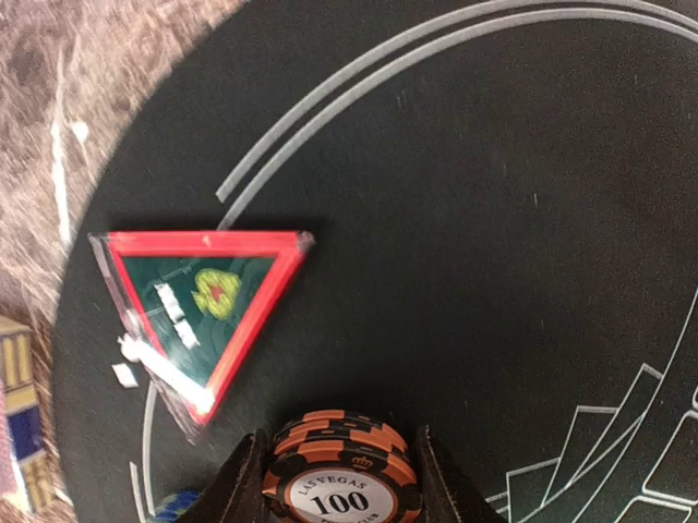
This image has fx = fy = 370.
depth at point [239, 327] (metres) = 0.097
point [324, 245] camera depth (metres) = 0.097
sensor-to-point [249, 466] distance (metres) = 0.074
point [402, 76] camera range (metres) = 0.093
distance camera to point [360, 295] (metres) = 0.096
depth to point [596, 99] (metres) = 0.085
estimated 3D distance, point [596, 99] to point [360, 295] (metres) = 0.091
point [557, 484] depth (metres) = 0.089
